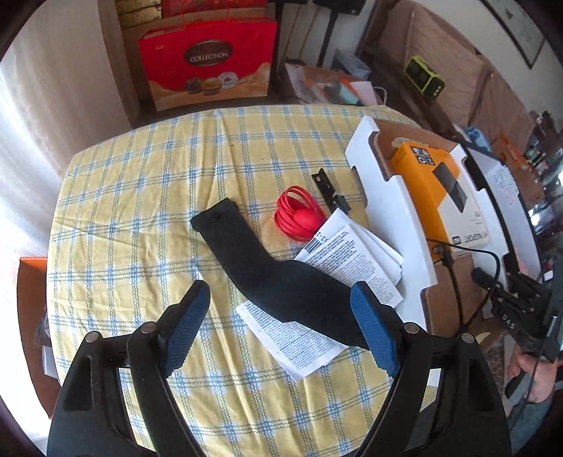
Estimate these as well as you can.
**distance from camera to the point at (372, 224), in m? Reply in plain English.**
The camera sees the point at (372, 224) at a depth of 0.20 meters.

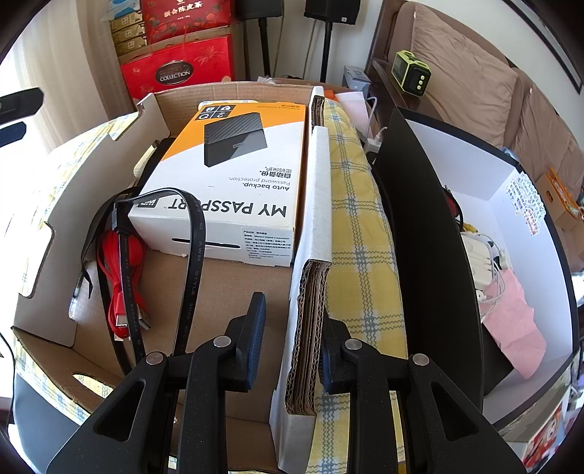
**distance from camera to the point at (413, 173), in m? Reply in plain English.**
The camera sees the point at (413, 173) at a depth of 0.18 meters.

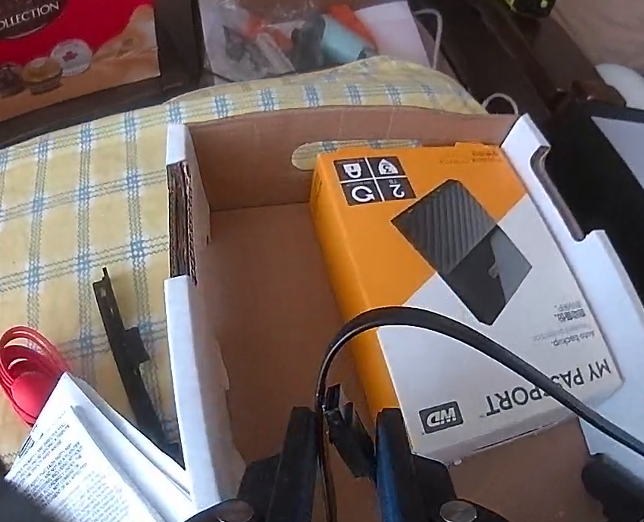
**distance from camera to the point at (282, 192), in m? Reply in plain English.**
The camera sees the point at (282, 192) at a depth of 0.24 meters.

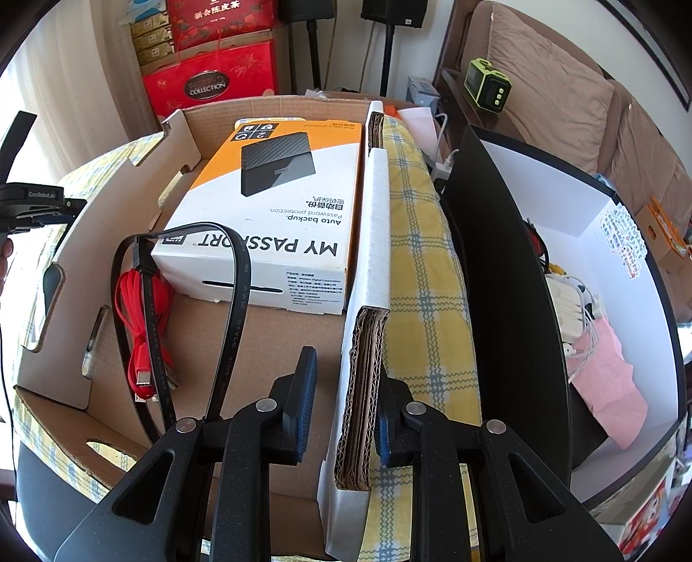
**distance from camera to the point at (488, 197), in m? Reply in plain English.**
The camera sees the point at (488, 197) at a depth of 0.19 meters.

